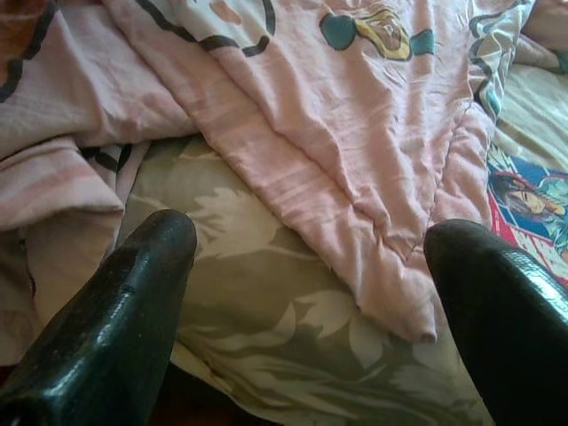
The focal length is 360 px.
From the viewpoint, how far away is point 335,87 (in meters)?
0.33

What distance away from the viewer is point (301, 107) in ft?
0.97

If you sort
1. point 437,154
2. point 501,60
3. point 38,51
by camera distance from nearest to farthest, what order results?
point 38,51 < point 437,154 < point 501,60

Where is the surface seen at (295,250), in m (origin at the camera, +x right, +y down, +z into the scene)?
(0.009, 0.028, 0.258)

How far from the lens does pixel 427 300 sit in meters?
0.23

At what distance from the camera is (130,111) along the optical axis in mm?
254

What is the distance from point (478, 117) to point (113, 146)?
0.34m

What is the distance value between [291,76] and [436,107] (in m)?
0.15

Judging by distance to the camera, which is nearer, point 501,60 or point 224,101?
point 224,101

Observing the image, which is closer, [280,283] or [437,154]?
[280,283]

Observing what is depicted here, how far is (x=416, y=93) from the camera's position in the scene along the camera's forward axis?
0.35 meters

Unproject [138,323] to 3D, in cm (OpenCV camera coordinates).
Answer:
(-2.6, 2.0, 6.4)

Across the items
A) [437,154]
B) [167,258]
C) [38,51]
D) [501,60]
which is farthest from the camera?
[501,60]

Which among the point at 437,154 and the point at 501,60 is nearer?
the point at 437,154

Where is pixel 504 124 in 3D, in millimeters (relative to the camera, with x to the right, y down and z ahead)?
(252, -99, 398)

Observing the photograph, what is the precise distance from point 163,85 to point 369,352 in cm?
25.6

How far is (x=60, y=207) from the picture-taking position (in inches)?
8.41

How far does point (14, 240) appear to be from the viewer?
0.26 metres

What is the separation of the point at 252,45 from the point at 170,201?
161 millimetres

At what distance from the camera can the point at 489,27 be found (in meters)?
0.43

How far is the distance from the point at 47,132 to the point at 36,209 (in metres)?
0.05

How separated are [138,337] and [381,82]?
336 millimetres

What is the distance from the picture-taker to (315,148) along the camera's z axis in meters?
0.28
